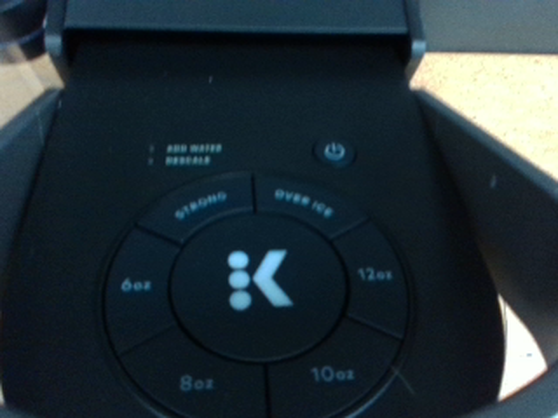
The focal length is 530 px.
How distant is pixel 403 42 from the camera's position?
0.18 m

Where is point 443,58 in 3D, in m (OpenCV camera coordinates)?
(0.161, -0.155, 0.554)

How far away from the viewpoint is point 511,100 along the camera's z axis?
21.30 inches

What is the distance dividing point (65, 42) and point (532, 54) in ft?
1.72

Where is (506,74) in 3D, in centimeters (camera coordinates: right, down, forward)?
(22.5, -13.8, 55.2)

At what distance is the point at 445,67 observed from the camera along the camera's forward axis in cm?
55.0

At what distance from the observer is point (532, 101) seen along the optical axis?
1.777 feet

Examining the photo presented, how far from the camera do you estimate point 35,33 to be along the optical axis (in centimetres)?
19.5

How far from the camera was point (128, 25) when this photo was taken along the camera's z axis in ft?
0.56

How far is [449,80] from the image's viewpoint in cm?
54.4

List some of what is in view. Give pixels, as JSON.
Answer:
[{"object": "power button", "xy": [335, 152]}]

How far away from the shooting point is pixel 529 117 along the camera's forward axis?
53.3cm
